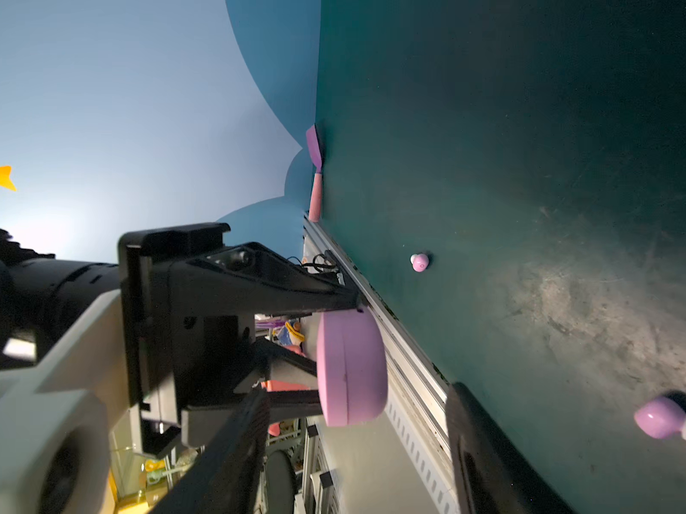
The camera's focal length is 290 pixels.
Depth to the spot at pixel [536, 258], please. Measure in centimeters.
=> 21.2 centimetres.
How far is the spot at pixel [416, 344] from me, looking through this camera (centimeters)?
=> 37.5 centimetres.
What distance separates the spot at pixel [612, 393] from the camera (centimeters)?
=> 17.9 centimetres.
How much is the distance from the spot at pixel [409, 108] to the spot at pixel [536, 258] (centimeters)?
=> 22.0 centimetres.
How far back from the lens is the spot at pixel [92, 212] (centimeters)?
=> 64.5 centimetres.
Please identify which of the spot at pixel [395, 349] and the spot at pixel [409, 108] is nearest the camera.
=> The spot at pixel [409, 108].
